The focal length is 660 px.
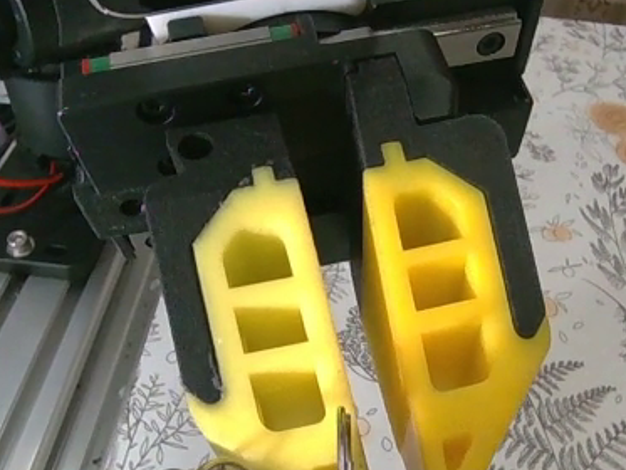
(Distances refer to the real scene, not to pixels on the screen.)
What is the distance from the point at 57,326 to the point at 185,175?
225 mm

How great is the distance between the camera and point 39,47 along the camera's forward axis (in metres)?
0.29

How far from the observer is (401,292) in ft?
0.35

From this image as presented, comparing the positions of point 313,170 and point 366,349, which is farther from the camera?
point 366,349

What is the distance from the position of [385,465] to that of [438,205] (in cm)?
18.2

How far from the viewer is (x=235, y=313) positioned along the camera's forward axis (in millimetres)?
106

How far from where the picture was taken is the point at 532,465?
10.57 inches

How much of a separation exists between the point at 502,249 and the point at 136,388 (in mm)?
218

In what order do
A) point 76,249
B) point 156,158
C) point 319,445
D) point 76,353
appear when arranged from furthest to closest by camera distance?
point 76,249
point 76,353
point 156,158
point 319,445

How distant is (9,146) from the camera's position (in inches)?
15.79

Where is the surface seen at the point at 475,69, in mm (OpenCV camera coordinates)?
(36, -36, 145)

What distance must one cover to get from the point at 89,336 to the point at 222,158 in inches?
8.62

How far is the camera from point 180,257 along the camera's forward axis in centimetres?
11.0

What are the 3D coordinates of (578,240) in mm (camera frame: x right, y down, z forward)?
(151, 3, 367)

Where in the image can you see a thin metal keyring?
[344, 443]

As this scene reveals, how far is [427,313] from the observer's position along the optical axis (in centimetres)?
10.7

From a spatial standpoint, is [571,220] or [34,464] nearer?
[34,464]

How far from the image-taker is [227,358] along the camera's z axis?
104mm
